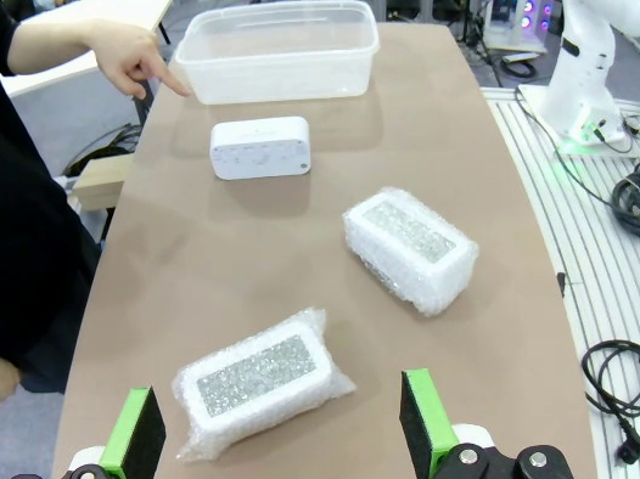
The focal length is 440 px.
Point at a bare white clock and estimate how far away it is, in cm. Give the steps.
Location: (260, 148)
Endpoints: (209, 152), (310, 144)
Size in pixels = sqrt((310 - 209)**2 + (152 - 144)**2) = 101 px
Physical size ~ 13.5 cm
Depth = focal length * physical size / size in pixels = 440 * 13.5 / 101 = 58.8 cm
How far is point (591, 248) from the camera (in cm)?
63.7
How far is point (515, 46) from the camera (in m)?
2.254
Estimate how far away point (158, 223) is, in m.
0.598
